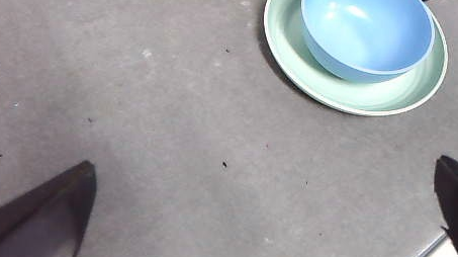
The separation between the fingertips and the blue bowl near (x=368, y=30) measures 40.2 cm.
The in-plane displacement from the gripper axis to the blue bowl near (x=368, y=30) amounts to 11.0 cm to the right and 7.4 cm down.
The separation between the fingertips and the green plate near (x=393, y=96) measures 37.2 cm.
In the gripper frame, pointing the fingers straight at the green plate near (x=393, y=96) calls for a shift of 12.9 cm to the right and 12.9 cm down.
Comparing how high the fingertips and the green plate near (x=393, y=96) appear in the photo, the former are lower.
